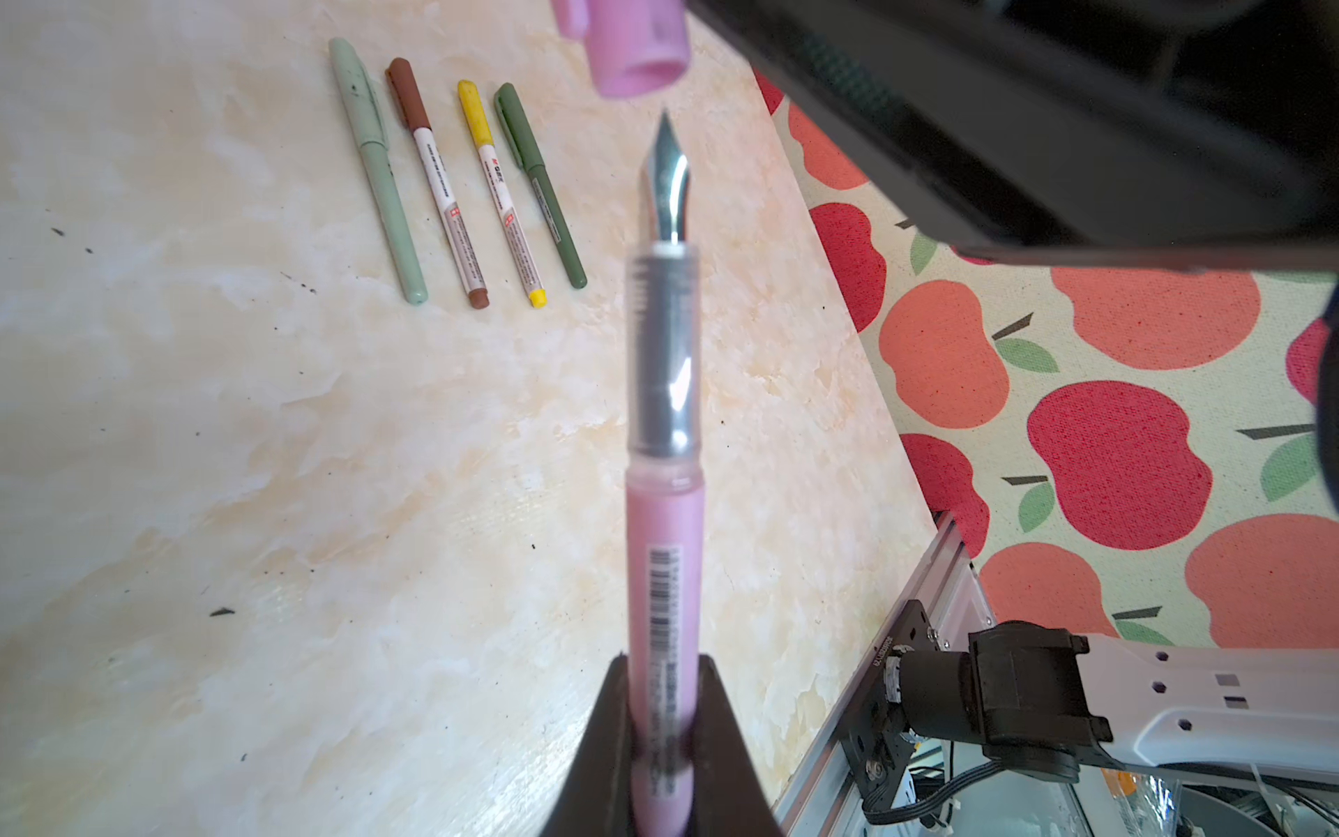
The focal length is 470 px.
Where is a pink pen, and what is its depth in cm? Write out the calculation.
Location: (667, 486)
Edge pixels: (626, 475), (702, 475)
Apparent span = 702 − 626 = 76 px
Real span ≈ 1.1 cm
Distance from the camera = focal length × real span / apparent span = 470 × 1.1 / 76 = 6.8 cm
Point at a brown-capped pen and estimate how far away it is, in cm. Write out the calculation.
Location: (397, 74)
Edge pixels: (394, 59), (480, 308)
Apparent span = √((480 − 394)² + (308 − 59)²) = 263 px
Real span ≈ 14.3 cm
Distance from the camera = focal length × real span / apparent span = 470 × 14.3 / 263 = 25.6 cm
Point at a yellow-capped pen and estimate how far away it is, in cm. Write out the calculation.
Location: (471, 102)
Edge pixels: (464, 80), (539, 307)
Apparent span = √((539 − 464)² + (307 − 80)²) = 239 px
Real span ≈ 14.4 cm
Distance from the camera = focal length × real span / apparent span = 470 × 14.4 / 239 = 28.3 cm
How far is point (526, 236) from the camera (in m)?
0.302
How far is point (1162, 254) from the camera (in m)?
0.053
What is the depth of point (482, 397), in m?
0.250
